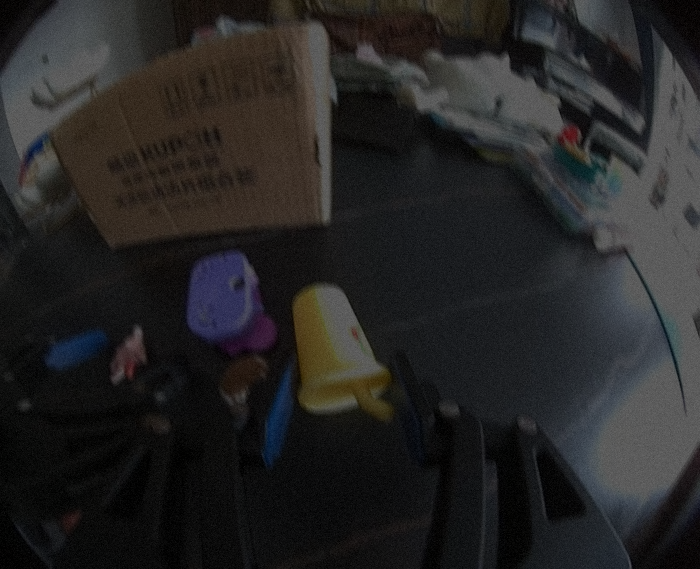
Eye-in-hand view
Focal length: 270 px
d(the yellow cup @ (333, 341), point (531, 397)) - 5.1 inches
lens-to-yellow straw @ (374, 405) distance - 3.6 inches
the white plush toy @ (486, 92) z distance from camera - 11.5 inches
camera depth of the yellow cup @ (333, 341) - 4.2 inches
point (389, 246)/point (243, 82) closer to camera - Point (243, 82)
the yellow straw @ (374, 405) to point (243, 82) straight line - 6.7 inches
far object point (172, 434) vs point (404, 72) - Point (404, 72)
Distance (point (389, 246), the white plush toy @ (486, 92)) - 13.4 inches
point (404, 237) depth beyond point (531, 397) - 3.1 inches
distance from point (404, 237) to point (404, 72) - 11.0 inches
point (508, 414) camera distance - 4.8 inches
